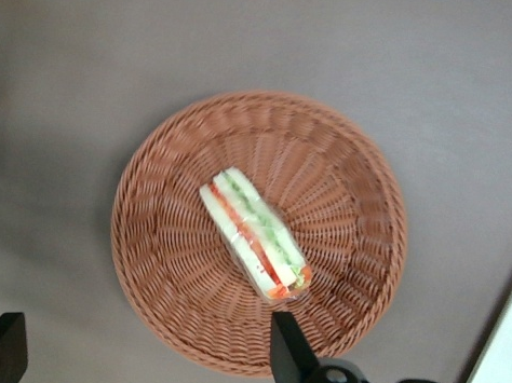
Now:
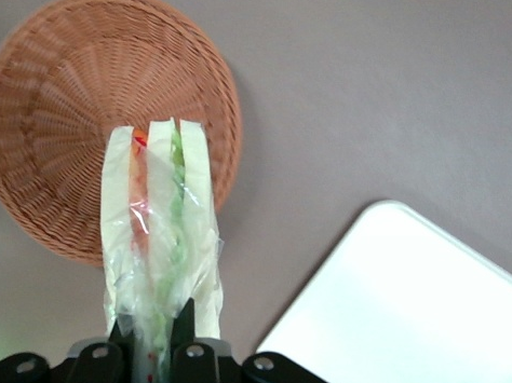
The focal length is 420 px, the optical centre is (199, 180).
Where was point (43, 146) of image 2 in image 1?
[176, 261]
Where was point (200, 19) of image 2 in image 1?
[314, 94]
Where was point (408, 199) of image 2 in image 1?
out of view
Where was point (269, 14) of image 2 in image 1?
[387, 72]
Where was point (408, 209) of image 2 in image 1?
out of view
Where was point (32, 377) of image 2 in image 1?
on the gripper
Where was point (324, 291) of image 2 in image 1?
out of view
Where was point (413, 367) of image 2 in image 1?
out of view
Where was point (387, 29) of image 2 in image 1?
out of view
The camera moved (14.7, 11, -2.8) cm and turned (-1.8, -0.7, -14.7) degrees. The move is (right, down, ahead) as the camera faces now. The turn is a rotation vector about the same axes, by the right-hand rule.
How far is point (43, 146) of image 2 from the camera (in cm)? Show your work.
In image 1: (176, 261)
Lens distortion: small
Corrected for the turn = (176, 261) rotated by (1.8, 0.7, 14.7) degrees = (163, 240)
Disparity in x = 163 - 43 = 120 px
Pixels from centre = 163 - 199 = -36 px
Depth = (focal length * move right - pixels from centre * move ahead) / disparity = (420 * 14.7 - (-36) * (-2.8)) / 120 = (6174 - 100.8) / 120 = 6073.2 / 120 = 50.6 cm
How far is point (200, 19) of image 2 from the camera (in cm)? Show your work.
In image 1: (314, 94)
Lens distortion: small
Corrected for the turn = (314, 94) rotated by (1.8, 0.7, 14.7) degrees = (340, 113)
Disparity in x = 340 - 200 = 140 px
Pixels from centre = 340 - 199 = 141 px
Depth = (focal length * move right - pixels from centre * move ahead) / disparity = (420 * 14.7 - 141 * (-2.8)) / 140 = (6174 - (-394.8)) / 140 = 6568.8 / 140 = 46.9 cm
